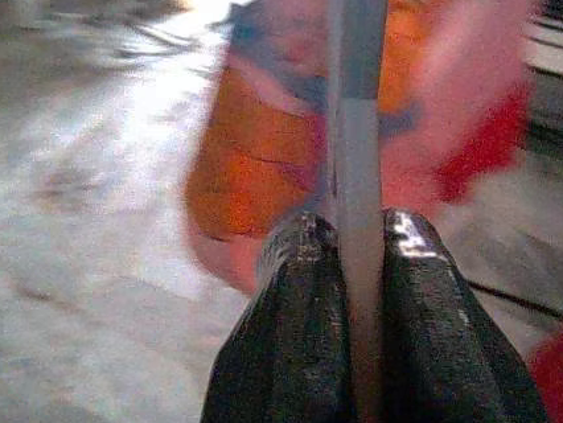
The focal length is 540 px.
> which of the spot at pixel <370, 183> and the spot at pixel <138, 422> does the camera see from farther away
the spot at pixel <138, 422>
> Give me the depth of the spot at pixel <360, 414>. Report lengths in inches.
2.8 inches
> Let me know the depth of the spot at pixel <172, 353>. Report lengths in inches.
37.5 inches
> What is the direct line distance between the spot at pixel <360, 414> and the spot at pixel <138, 422>? Report lengths in inches.
34.8 inches
> What's the depth of the spot at pixel <57, 303> in this frame? Report lengths in inches.
40.2 inches
> From the spot at pixel <370, 183>, how far is the spot at pixel <172, 353>? Report lengths in inches.
36.7 inches
> Estimate depth: the spot at pixel <368, 165>. Report lengths in inches.
3.2 inches
